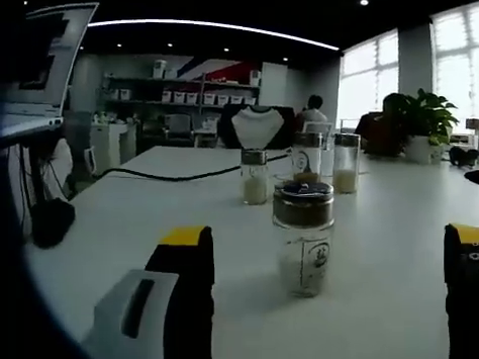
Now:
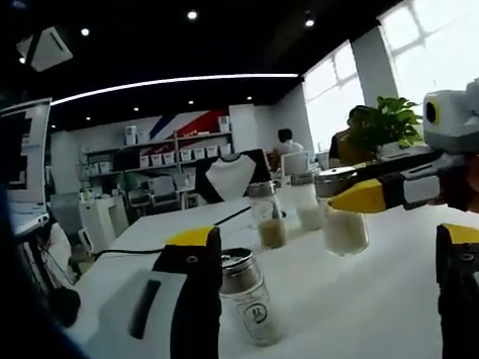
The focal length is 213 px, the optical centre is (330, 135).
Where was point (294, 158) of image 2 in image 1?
[317, 127]
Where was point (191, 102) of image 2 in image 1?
[226, 50]
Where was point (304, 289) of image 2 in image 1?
[342, 244]
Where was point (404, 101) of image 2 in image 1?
[443, 100]
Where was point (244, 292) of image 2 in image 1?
[315, 228]
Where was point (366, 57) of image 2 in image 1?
[410, 50]
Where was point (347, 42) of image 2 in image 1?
[395, 31]
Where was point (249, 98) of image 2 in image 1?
[284, 59]
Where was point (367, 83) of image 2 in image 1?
[405, 75]
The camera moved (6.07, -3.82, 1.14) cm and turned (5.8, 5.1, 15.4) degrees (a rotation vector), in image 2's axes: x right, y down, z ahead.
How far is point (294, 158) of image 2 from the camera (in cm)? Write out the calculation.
Same point in image 1: (317, 127)
Lens distortion: small
With the camera's turn undone = (317, 127) rotated by (-5.8, -5.1, -15.4) degrees = (299, 155)
Parallax in x = 299 - 294 = 5 px, too small to triangulate
Depth ≈ 277.8 cm
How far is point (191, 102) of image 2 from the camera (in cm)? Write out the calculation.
Same point in image 1: (226, 50)
Lens distortion: too large to triangulate
Depth ≈ 440.5 cm
